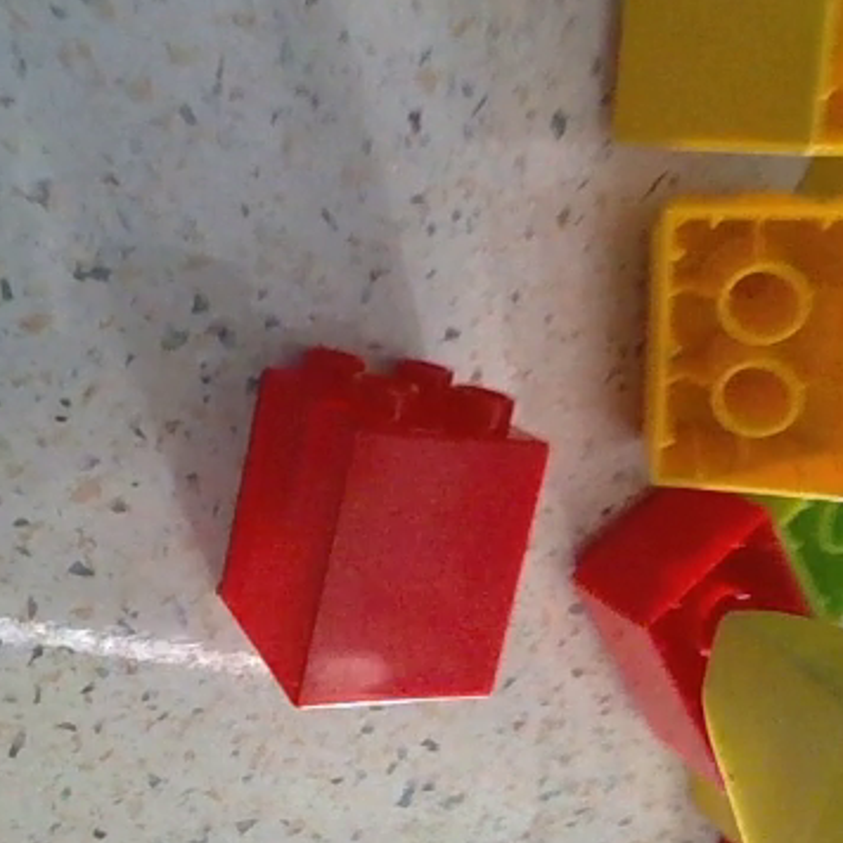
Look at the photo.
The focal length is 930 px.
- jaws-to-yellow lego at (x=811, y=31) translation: right by 0.063 meters, then up by 0.052 meters, then forward by 0.057 meters
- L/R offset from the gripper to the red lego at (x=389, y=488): right by 0.009 meters
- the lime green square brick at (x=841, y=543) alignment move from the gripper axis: right by 0.099 meters, then down by 0.045 meters
